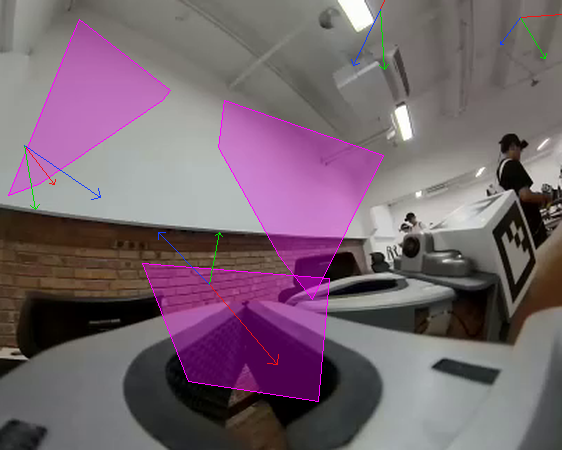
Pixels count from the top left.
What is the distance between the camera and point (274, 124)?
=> Maybe 2.89 meters.
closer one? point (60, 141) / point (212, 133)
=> Point (60, 141), it seems.
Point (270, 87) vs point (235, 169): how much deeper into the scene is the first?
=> 0.42 meters, approximately.
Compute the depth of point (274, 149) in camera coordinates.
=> The depth is 2.73 meters.
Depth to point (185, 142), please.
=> Roughly 1.54 meters.
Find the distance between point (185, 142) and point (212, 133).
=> Roughly 0.36 meters.
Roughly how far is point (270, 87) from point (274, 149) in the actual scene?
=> About 0.86 meters, straight-line.
